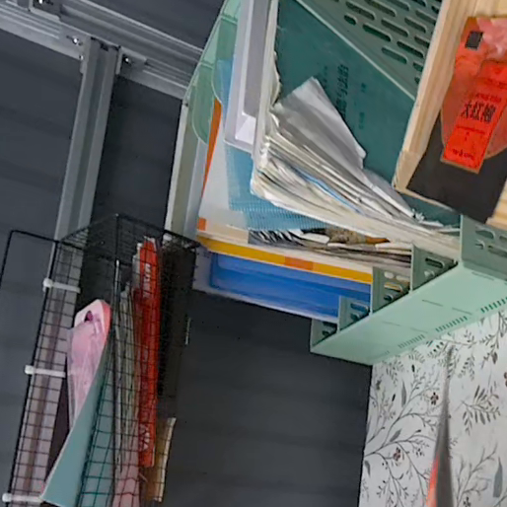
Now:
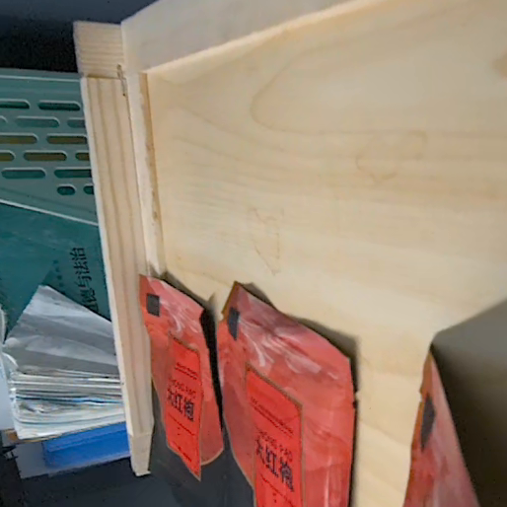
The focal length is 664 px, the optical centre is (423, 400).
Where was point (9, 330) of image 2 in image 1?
[279, 99]
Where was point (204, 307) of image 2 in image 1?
out of view
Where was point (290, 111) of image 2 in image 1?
out of view
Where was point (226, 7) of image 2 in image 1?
out of view
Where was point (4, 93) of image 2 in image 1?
out of view
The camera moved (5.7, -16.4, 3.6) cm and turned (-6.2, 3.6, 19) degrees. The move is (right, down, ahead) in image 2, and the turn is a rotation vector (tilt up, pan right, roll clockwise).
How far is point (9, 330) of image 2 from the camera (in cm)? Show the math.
Same point in image 1: (279, 99)
Lens distortion: small, but non-square pixels can throw off triangulation
Estimated depth ≈ 41.7 cm
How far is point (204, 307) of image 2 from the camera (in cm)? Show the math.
Same point in image 1: out of view, so can't triangulate
Estimated depth ≈ 24.3 cm
